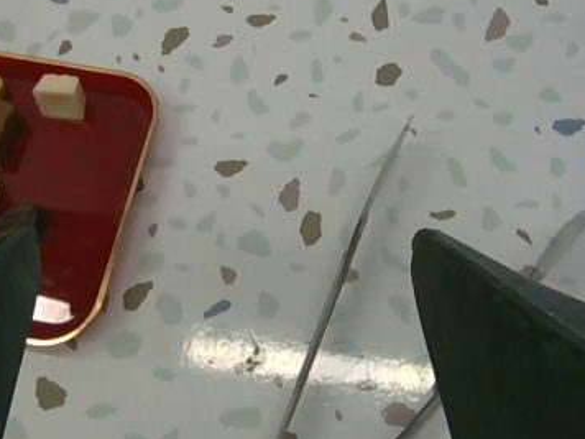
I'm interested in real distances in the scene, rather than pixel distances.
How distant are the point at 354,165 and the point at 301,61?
78 millimetres

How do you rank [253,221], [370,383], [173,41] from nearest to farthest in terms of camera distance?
1. [370,383]
2. [253,221]
3. [173,41]

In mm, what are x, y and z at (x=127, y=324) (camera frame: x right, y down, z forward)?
(-91, 58, 355)

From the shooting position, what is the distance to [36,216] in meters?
0.360

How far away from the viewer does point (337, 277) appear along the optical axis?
36.4cm

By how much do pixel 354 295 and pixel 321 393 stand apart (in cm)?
5.5

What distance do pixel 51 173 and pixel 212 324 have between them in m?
0.136

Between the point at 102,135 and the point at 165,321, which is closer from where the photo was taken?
the point at 165,321

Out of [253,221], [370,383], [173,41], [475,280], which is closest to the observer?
[475,280]

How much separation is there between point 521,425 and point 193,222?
290 mm

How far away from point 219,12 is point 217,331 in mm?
210

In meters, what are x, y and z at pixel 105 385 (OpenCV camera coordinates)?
(-0.100, 0.088, 0.344)

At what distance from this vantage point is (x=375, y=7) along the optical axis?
1.389 feet

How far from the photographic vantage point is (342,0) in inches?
16.72

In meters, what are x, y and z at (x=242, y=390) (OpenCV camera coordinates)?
(-0.027, 0.089, 0.345)

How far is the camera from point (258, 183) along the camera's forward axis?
0.383 metres

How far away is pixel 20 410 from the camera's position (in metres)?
0.339

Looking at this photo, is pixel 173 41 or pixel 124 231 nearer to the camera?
pixel 124 231

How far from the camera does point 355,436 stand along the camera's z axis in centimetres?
33.9

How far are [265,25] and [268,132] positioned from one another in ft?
0.257

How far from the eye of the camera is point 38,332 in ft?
1.135

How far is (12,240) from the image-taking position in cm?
12.9

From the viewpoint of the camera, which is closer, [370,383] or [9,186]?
[370,383]
